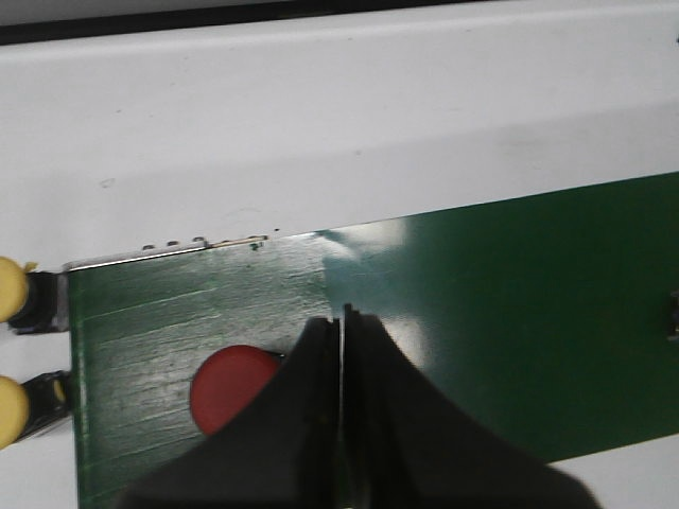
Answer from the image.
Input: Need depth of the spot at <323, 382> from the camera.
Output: about 8.8 cm
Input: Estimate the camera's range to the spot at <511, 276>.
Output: about 30.0 cm
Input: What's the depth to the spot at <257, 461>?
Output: about 6.4 cm
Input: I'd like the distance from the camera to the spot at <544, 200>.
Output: about 31.1 cm
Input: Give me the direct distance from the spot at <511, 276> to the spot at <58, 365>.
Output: about 28.7 cm
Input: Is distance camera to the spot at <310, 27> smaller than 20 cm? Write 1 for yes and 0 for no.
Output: 0
